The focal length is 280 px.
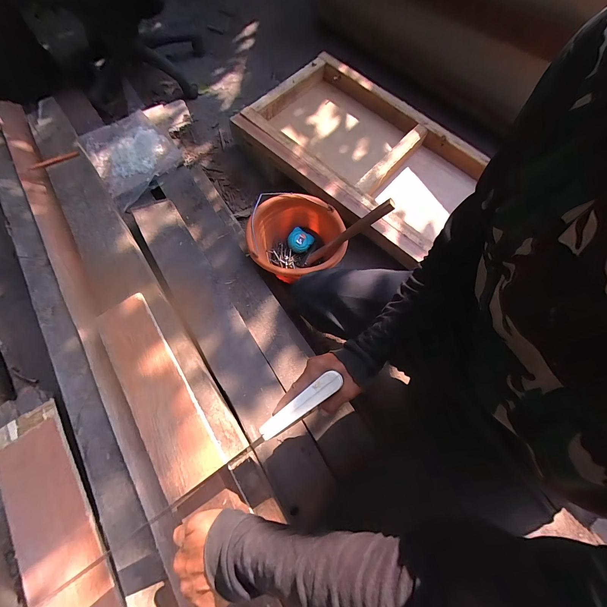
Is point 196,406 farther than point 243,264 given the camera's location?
No

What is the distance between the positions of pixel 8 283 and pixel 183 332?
580 mm

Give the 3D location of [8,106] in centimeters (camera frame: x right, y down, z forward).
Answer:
(-98.3, -65.8, 94.9)

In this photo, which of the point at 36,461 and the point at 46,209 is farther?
the point at 46,209

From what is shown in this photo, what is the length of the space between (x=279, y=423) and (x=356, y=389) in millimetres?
112

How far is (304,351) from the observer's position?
0.66m

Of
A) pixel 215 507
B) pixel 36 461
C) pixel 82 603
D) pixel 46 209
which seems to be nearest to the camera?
pixel 215 507

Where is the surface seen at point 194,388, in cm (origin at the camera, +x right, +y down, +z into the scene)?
(-19.5, 15.3, 51.0)

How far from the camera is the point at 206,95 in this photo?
1.22 metres

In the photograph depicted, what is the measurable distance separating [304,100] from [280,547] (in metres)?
1.16

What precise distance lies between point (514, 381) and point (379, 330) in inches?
6.61

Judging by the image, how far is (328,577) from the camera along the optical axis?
0.25 metres

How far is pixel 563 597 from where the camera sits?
150 mm

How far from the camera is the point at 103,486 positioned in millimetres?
475

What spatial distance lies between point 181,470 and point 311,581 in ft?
0.92

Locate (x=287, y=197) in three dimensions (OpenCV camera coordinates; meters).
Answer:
(-0.044, -0.287, 0.768)

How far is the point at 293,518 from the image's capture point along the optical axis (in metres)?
0.48

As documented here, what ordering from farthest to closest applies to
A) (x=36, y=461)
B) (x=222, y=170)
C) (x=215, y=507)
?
(x=222, y=170) → (x=36, y=461) → (x=215, y=507)

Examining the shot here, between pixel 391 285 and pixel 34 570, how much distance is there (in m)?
0.76

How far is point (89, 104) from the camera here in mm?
1033

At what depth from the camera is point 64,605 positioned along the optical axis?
1.411 feet

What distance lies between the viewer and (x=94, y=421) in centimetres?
52.4

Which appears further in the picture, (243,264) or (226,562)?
(243,264)
